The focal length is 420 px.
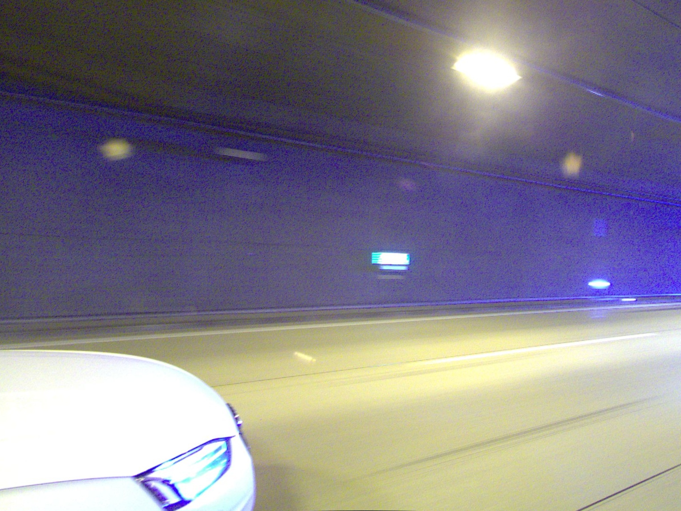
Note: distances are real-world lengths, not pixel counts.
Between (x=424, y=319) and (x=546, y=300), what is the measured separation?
6252mm

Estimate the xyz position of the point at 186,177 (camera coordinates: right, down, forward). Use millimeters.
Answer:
(-3444, -1687, 9721)

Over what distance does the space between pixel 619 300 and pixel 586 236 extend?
2695 mm

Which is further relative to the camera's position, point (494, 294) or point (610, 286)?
point (610, 286)

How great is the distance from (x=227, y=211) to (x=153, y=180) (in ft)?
5.46

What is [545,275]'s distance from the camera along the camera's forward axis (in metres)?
15.2

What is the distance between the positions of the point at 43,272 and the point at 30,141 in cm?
243

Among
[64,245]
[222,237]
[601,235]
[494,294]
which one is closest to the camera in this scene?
[64,245]

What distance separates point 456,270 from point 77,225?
400 inches

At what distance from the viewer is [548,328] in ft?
29.3

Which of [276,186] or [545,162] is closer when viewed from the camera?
[276,186]

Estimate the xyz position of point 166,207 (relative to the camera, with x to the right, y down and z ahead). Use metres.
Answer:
(-3.82, -1.02, 9.53)

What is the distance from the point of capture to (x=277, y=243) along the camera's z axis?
10676 millimetres

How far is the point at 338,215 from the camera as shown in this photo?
1146 centimetres

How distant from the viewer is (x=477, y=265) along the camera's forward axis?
13.7 metres

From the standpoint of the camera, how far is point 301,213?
10935mm

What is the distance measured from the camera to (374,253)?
39.2 feet

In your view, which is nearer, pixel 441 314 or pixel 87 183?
pixel 87 183

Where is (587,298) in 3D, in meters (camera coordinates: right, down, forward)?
(9.17, 1.52, 14.95)

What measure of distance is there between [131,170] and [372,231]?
6.06 meters

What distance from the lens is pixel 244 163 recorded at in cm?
1033

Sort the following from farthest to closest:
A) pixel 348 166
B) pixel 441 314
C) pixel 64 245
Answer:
pixel 348 166 → pixel 441 314 → pixel 64 245

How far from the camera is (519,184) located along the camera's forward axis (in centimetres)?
1466
